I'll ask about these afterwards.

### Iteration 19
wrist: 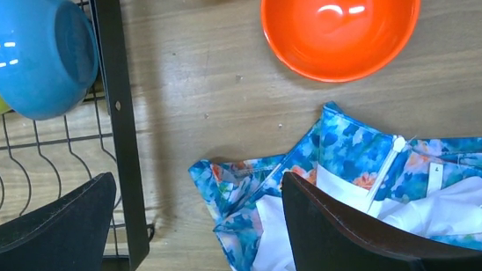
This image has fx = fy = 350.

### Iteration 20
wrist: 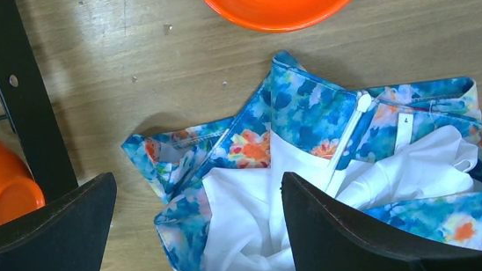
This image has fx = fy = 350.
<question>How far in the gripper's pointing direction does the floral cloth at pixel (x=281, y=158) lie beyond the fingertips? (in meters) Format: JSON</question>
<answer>{"estimate_m": 0.060}</answer>
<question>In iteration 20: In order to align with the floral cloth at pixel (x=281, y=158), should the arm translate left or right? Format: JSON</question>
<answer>{"estimate": "right"}</answer>
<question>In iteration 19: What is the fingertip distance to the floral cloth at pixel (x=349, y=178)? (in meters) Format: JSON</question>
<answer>{"estimate_m": 0.165}</answer>
